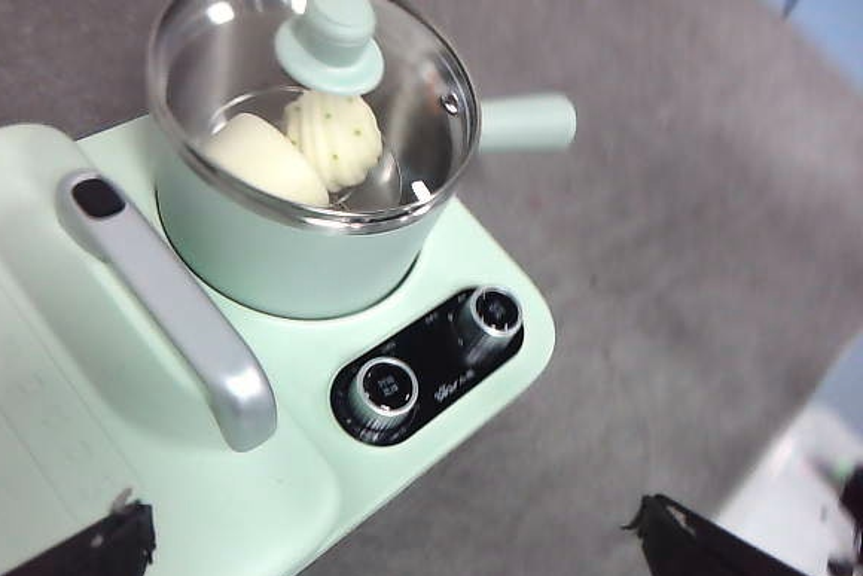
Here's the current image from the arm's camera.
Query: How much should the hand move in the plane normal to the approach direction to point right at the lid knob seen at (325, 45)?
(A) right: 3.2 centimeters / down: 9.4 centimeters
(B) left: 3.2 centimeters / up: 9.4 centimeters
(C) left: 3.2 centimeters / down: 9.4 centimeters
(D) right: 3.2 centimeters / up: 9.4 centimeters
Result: (B) left: 3.2 centimeters / up: 9.4 centimeters
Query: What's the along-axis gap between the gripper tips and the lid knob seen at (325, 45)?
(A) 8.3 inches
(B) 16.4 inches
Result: (A) 8.3 inches
